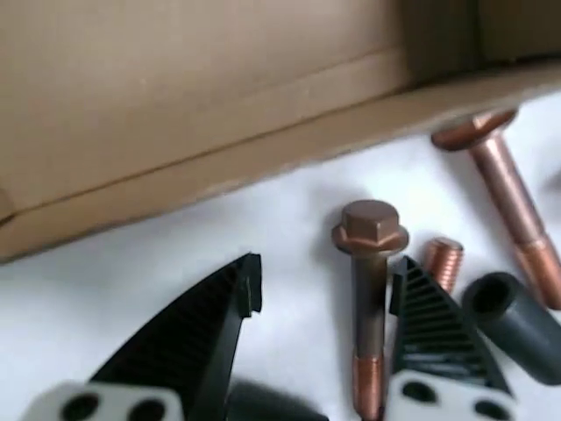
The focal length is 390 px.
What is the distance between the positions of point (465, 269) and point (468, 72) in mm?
59

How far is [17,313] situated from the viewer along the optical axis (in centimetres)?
13.1

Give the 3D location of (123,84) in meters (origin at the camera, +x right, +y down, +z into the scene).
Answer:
(-0.043, -0.034, 0.108)

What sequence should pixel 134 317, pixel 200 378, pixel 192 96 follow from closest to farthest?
1. pixel 200 378
2. pixel 192 96
3. pixel 134 317

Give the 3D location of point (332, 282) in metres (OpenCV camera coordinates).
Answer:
(0.017, 0.023, 0.126)

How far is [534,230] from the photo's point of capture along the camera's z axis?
11.2cm

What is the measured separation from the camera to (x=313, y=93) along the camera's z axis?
10.8 cm

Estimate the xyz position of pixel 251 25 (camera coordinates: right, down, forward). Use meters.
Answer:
(-0.008, -0.048, 0.104)

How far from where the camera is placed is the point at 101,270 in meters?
0.126

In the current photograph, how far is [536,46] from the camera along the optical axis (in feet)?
0.269

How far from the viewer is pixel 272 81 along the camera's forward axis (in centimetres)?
10.7

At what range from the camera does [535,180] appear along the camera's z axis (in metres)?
0.116

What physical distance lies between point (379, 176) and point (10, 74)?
10.7 centimetres

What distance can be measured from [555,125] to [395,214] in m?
0.054

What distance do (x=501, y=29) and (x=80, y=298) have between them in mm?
141

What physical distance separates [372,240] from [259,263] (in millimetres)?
36

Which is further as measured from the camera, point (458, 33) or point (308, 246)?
point (308, 246)

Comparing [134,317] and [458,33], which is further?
[134,317]

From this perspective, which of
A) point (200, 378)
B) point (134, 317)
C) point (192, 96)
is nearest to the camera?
point (200, 378)

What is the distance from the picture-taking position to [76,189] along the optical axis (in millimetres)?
115

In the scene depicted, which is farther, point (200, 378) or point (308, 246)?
point (308, 246)

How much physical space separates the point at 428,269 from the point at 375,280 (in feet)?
0.060

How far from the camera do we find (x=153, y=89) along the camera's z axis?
0.355ft
